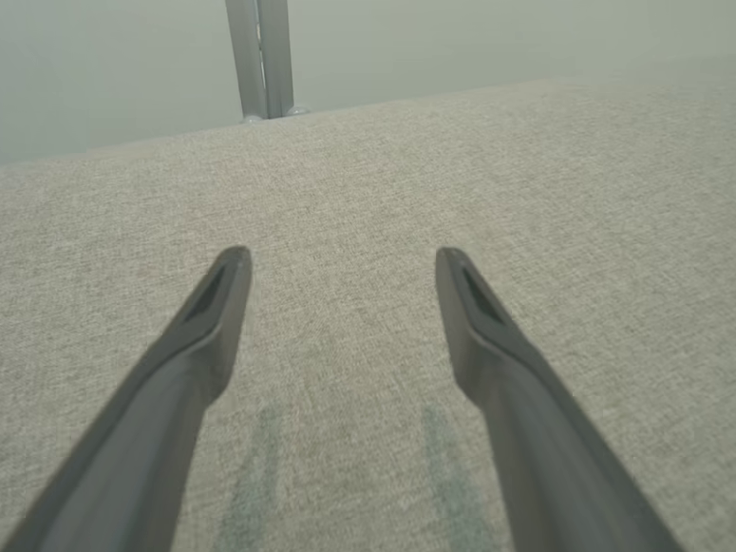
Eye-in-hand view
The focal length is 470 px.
Looking through the camera, the metal post at x=268, y=14 is about 20.9 inches away.
The 3D distance between the point at x=324, y=295 and the metal post at x=268, y=14 comes to 19.4 inches.
The point at x=719, y=341 sits 6.5 inches from the camera.
The point at x=273, y=65 has a depth from the camera of 22.6 inches.
The distance between the lens and the point at x=379, y=330 is 6.4 inches.
The 3D distance between the point at x=719, y=341 and the point at x=379, y=330 comes to 4.5 inches.
The point at x=563, y=189 is at a depth of 9.1 inches.
